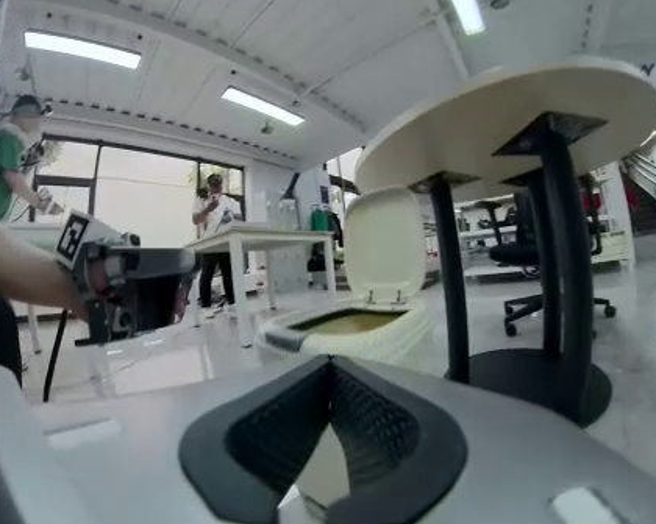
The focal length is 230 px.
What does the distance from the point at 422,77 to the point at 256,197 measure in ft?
10.698

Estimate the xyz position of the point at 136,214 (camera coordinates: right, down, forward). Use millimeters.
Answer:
(-2920, -664, 2954)

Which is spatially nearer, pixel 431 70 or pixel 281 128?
pixel 431 70

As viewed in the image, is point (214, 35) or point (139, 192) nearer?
point (214, 35)

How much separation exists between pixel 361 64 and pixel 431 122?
2.838 meters

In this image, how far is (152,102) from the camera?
228.2cm

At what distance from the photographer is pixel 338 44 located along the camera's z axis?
1.897m

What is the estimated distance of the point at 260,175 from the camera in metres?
4.290

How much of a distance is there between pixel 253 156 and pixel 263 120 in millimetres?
914

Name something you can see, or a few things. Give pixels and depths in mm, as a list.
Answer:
- round table (516,113): 274 mm

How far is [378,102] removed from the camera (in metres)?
2.996

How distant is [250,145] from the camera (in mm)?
3957

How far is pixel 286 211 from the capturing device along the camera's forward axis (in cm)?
422.8

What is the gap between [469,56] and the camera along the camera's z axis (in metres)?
1.947

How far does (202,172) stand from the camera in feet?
12.116

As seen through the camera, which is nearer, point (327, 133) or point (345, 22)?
point (345, 22)

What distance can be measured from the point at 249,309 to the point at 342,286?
155.4cm

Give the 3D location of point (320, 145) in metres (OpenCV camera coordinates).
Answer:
(-0.151, -2.315, 4.306)
